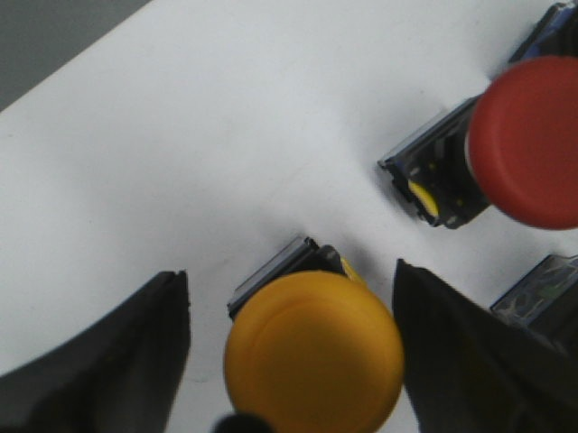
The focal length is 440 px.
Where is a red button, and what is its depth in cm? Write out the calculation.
Pixel: (522, 139)
Edges: (523, 62), (523, 222)
Size in the image = 222 - 62 = 160 px
Real size ~ 3.6 cm
Depth = focal length * real size / size in the image = 440 * 3.6 / 160 = 9.9 cm
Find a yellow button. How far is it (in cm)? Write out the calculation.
Pixel: (313, 352)
Edges: (225, 352), (402, 352)
Size in the image = 402 - 225 = 177 px
Real size ~ 3.8 cm
Depth = focal length * real size / size in the image = 440 * 3.8 / 177 = 9.4 cm
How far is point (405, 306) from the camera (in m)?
0.116
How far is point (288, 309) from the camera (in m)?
0.093
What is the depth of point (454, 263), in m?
0.172
